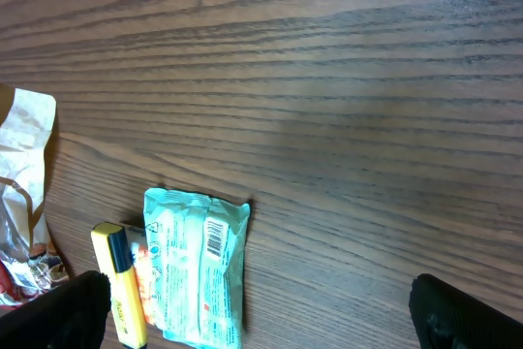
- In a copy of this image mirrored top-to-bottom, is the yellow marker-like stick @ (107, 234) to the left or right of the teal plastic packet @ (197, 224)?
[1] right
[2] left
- 2
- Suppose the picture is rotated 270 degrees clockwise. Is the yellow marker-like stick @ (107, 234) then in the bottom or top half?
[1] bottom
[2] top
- 1
